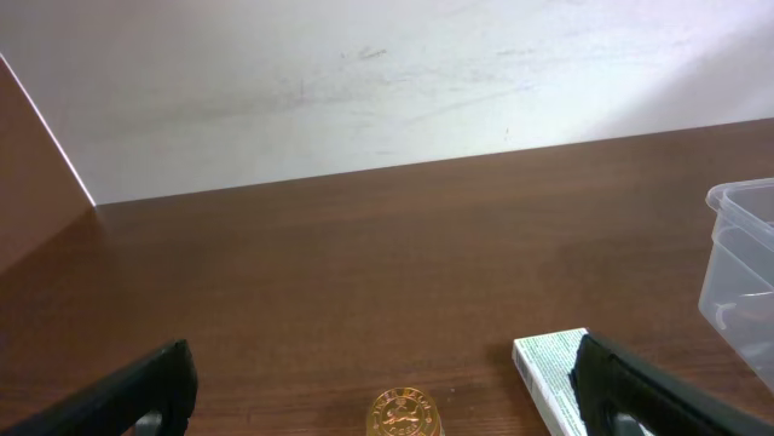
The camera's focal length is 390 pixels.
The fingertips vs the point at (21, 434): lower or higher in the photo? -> The fingertips are higher in the photo.
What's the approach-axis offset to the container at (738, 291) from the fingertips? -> About 13.7 cm.
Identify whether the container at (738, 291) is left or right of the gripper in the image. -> Easy: right.
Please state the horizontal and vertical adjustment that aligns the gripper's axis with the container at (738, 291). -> Shift 22.9 cm to the right and 8.2 cm down.
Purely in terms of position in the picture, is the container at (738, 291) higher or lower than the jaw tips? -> The container at (738, 291) is higher in the picture.
